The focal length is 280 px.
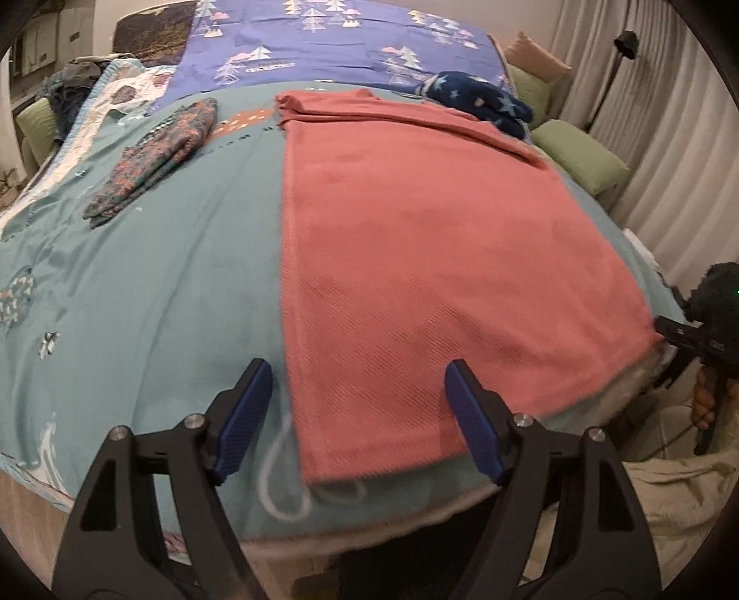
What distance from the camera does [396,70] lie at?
2.553 ft

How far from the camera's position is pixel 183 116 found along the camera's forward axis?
39.2 centimetres

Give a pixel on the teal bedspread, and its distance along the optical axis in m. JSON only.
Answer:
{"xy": [153, 286], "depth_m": 0.150}

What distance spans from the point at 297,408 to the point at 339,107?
34.5cm

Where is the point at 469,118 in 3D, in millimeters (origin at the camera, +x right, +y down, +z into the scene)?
(204, -323, 423)

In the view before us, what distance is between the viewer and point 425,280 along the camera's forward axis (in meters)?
0.147

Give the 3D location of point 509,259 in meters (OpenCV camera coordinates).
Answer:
(0.102, -0.023, 0.173)

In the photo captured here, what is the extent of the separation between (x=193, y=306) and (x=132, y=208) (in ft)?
0.684

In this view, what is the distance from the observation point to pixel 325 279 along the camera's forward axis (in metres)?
0.138

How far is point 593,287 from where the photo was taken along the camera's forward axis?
0.182 meters

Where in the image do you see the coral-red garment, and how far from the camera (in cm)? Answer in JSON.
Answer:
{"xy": [415, 258], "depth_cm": 15.6}

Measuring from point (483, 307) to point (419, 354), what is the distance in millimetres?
50

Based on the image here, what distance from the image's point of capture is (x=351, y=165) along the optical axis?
0.212 metres

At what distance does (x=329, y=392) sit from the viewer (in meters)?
0.106

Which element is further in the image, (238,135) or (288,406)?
(238,135)

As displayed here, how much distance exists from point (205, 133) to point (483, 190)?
35.5 centimetres

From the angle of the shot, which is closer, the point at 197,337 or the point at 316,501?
the point at 316,501

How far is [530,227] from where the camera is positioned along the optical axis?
8.04 inches

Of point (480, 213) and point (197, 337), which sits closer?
point (197, 337)
